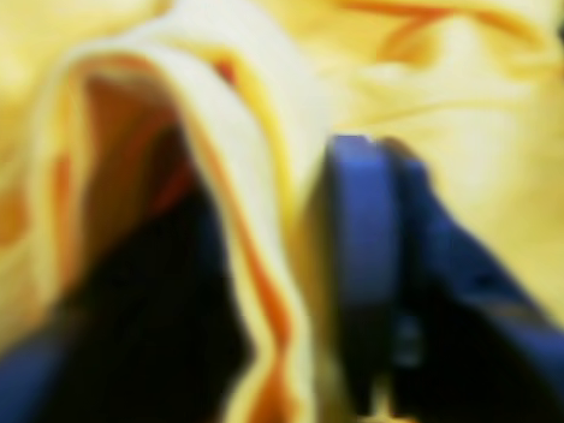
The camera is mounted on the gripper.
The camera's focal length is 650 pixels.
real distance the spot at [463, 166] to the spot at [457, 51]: 2.9 cm
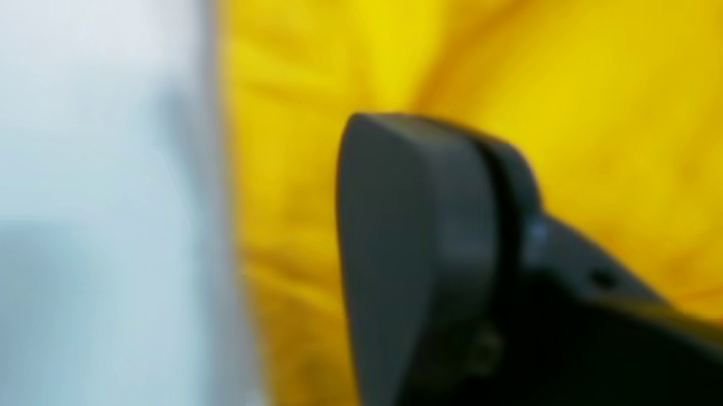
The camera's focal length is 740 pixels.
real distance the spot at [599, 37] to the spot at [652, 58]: 1.1 cm
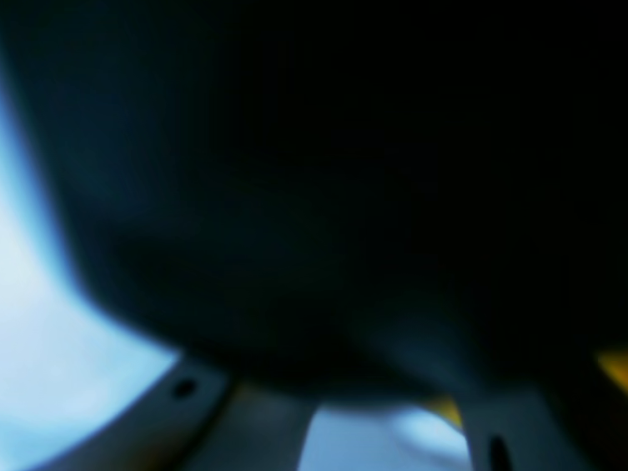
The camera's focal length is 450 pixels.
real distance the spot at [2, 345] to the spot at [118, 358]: 6.9 cm
